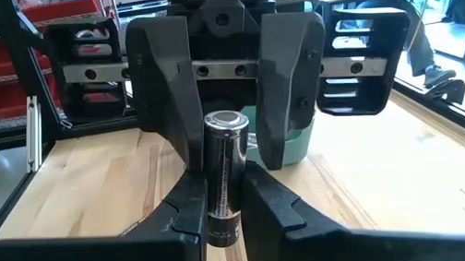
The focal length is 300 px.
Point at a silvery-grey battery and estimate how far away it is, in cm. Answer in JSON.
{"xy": [227, 123], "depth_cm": 9.3}
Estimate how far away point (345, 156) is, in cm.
45.2
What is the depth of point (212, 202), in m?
0.098
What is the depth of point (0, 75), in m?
2.159
